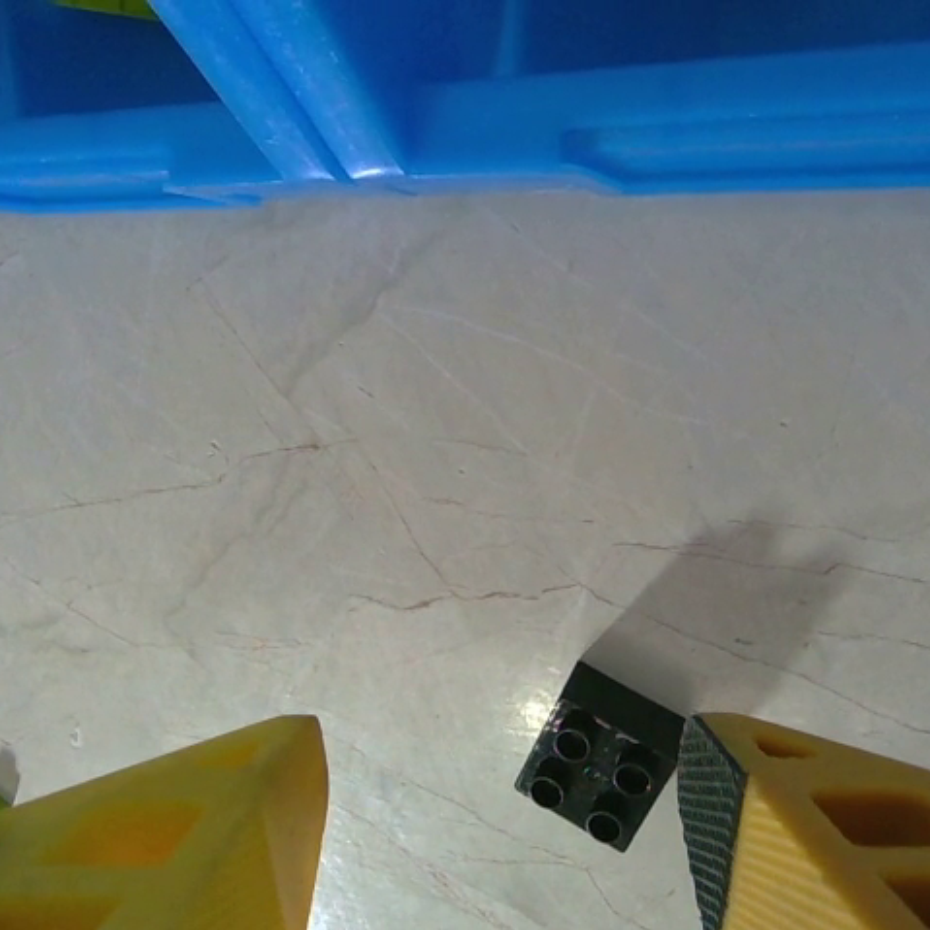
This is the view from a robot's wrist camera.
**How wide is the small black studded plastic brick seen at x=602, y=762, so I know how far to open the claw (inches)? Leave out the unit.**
1.2

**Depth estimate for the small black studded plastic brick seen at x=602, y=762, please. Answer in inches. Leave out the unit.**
7.3

